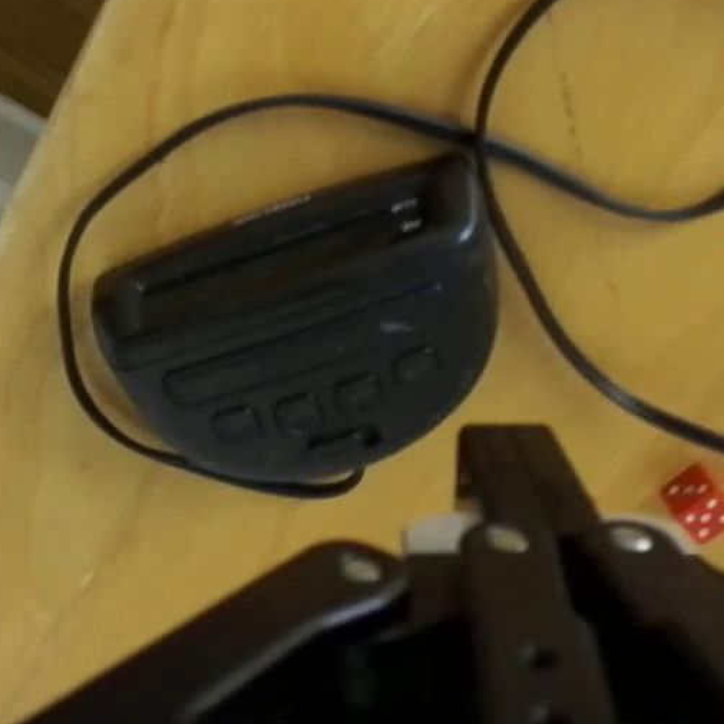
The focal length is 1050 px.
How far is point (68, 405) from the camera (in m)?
0.297
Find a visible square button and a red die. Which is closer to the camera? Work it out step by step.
Visible square button: pixel (296, 412), depth ≈ 25.8 cm
Red die: pixel (704, 508), depth ≈ 31.0 cm
Depths: 25.8 < 31.0
Answer: visible square button
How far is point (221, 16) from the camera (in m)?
0.248
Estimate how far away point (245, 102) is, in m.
0.257
